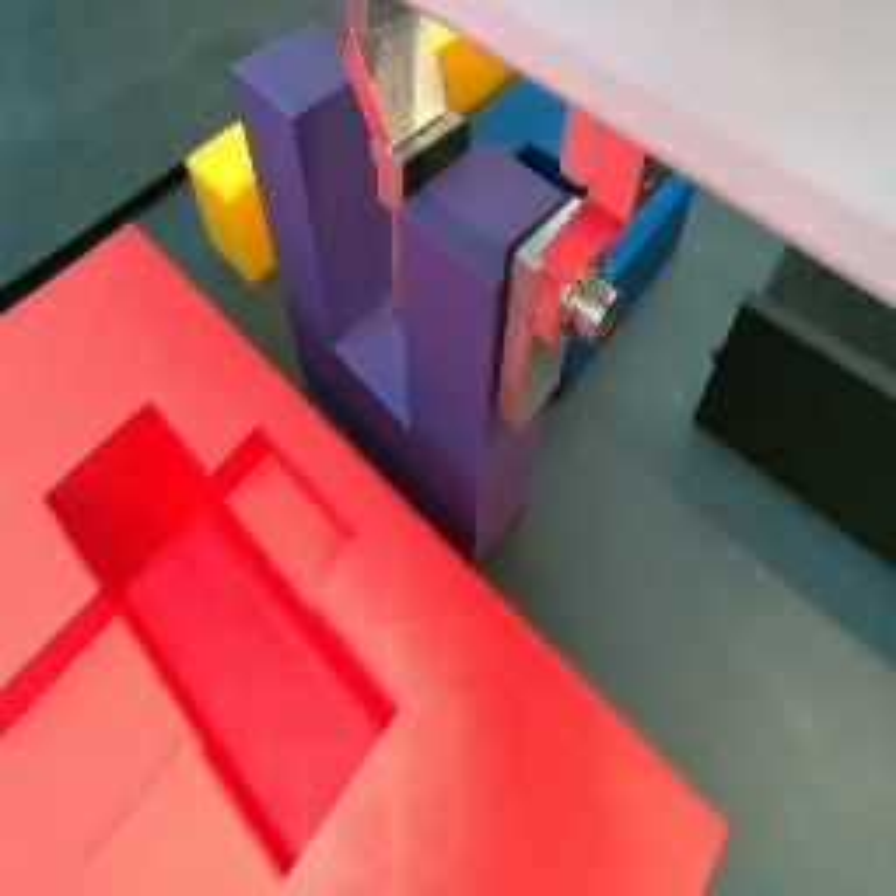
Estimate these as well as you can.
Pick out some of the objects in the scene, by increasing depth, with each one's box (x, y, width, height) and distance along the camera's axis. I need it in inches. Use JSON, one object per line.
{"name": "red board with slots", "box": [0, 228, 724, 668], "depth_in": 6.8}
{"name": "black block", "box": [696, 248, 200, 316], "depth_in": 7.1}
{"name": "yellow block", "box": [186, 122, 87, 162], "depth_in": 9.5}
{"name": "blue block", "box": [472, 77, 221, 319], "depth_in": 10.5}
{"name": "yellow block", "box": [430, 21, 81, 95], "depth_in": 12.5}

